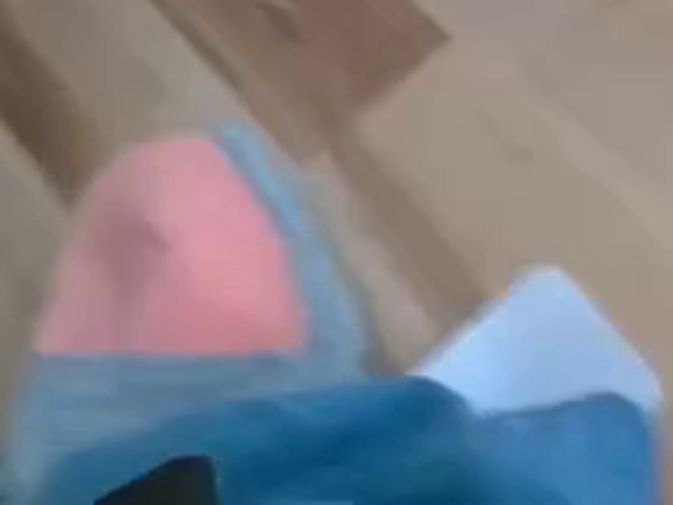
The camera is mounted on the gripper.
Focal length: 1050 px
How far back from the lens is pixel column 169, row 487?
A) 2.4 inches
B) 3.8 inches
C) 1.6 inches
B)
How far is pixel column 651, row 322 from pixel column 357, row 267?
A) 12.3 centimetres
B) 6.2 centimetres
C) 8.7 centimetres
B)
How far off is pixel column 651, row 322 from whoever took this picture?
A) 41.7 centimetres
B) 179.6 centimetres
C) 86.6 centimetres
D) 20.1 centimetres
D)
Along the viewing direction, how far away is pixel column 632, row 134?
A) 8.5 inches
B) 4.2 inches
A)
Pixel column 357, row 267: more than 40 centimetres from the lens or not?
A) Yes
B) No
B)
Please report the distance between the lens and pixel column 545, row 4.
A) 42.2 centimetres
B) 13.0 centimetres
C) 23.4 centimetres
C)
